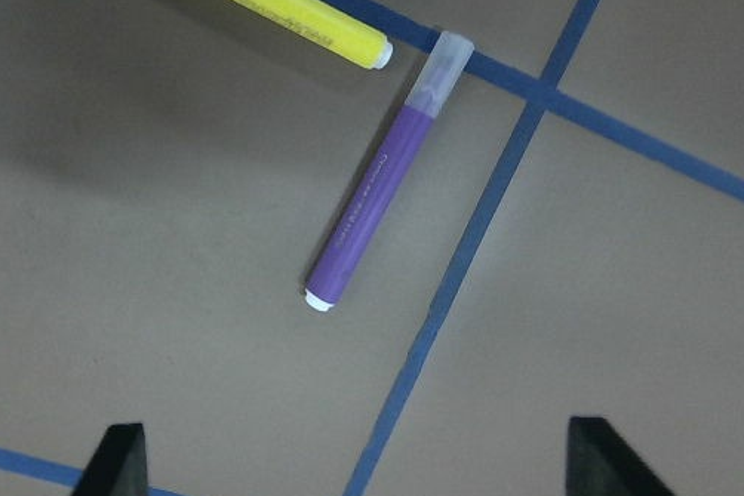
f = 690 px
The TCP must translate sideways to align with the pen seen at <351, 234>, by 9 mm to the right.
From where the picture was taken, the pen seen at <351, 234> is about 281 mm away.
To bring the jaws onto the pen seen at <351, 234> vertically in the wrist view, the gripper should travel 26 mm up.
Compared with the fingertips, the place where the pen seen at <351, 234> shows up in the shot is higher.
